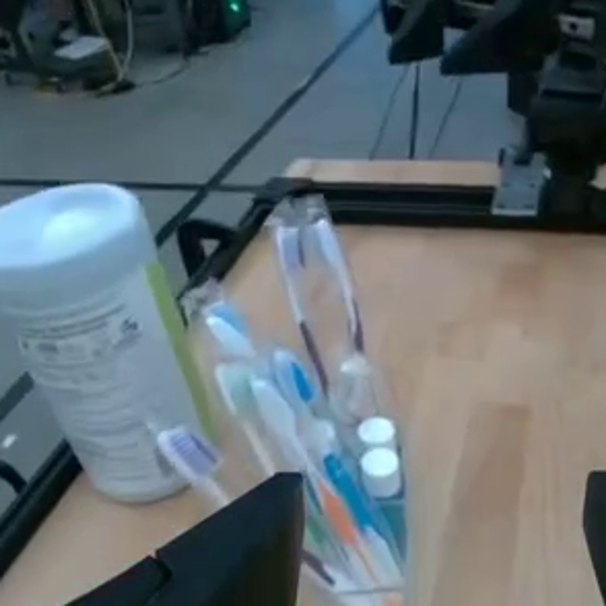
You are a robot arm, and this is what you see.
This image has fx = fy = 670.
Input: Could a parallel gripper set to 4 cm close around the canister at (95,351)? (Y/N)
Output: N
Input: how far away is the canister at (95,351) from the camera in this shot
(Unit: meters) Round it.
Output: 0.41 m
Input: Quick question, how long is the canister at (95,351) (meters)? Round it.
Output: 0.23 m
